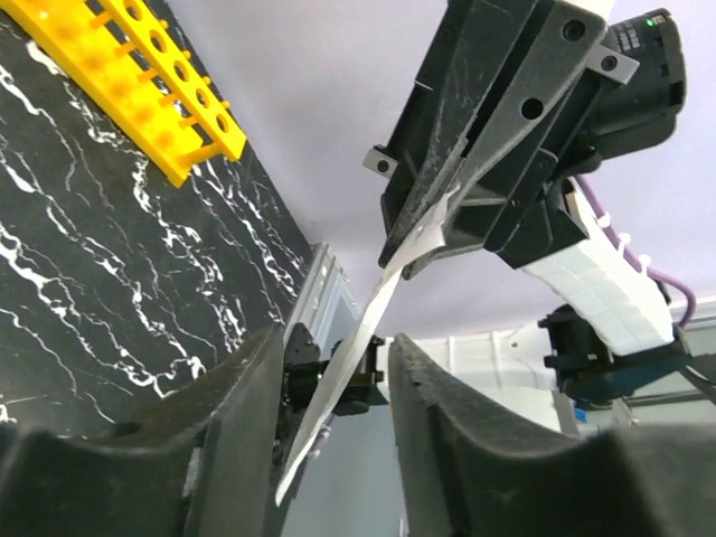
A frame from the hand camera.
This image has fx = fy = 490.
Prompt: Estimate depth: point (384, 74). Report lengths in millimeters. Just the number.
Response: 659

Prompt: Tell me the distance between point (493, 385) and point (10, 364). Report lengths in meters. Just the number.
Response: 0.455

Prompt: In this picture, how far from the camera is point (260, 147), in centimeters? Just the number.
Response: 73.7

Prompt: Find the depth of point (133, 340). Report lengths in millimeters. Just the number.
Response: 442

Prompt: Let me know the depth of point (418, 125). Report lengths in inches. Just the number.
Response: 8.7

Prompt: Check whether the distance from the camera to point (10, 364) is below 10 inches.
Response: no

